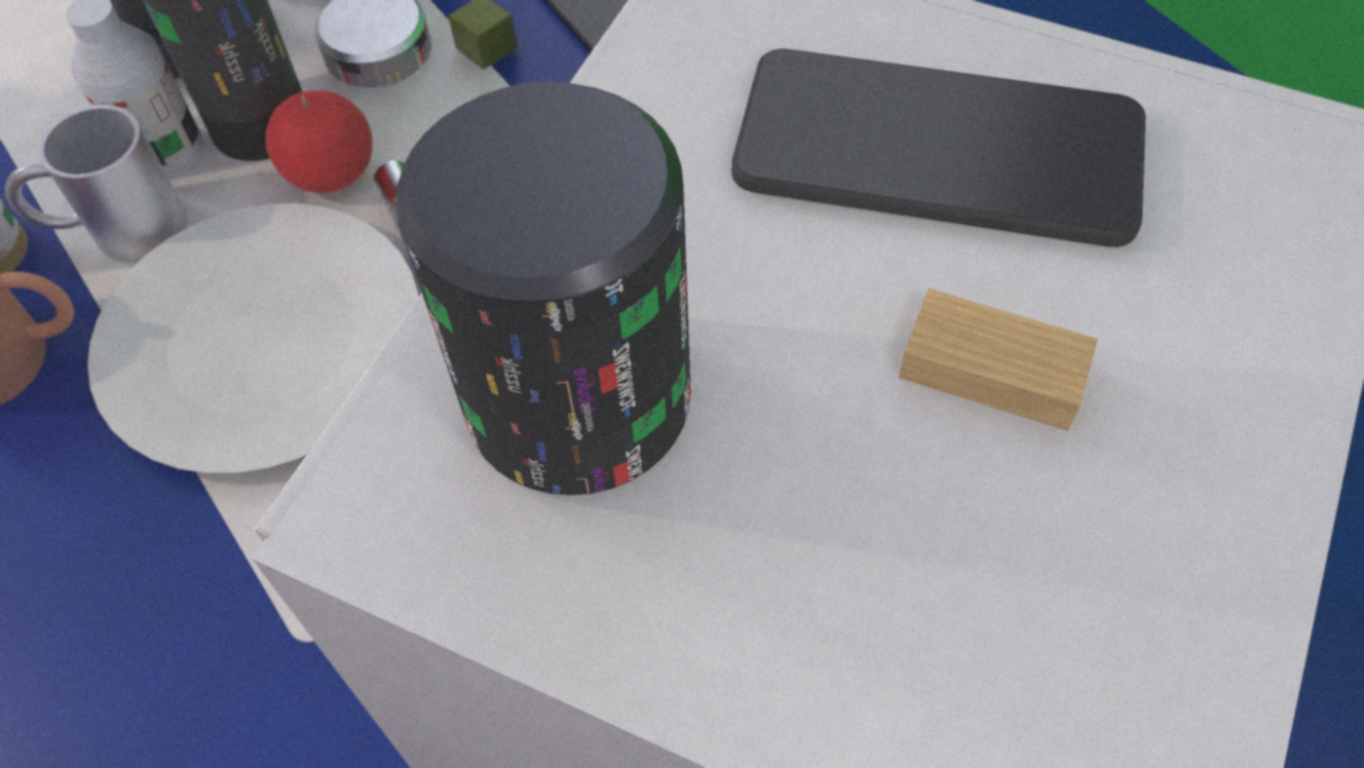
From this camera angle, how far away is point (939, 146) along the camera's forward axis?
45.4cm

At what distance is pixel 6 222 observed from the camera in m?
0.86

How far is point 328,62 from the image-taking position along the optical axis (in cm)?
95.5

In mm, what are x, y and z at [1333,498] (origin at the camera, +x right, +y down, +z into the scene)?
(201, 35, 383)

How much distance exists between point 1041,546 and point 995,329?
7.2 centimetres

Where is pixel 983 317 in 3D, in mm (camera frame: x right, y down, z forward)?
(98, -22, 404)

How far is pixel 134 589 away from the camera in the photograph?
747 mm

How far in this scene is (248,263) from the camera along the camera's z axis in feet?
2.85

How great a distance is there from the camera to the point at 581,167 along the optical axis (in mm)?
317

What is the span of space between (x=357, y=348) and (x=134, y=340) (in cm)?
14.9

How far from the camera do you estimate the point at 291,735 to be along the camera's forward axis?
0.70 metres

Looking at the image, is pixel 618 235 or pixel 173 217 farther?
pixel 173 217

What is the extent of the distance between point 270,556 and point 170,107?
1.992ft

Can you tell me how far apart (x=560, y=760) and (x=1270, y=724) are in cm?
22.0

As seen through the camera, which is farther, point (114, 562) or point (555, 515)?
point (114, 562)

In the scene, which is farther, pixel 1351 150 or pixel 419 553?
pixel 1351 150

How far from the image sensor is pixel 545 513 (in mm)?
387
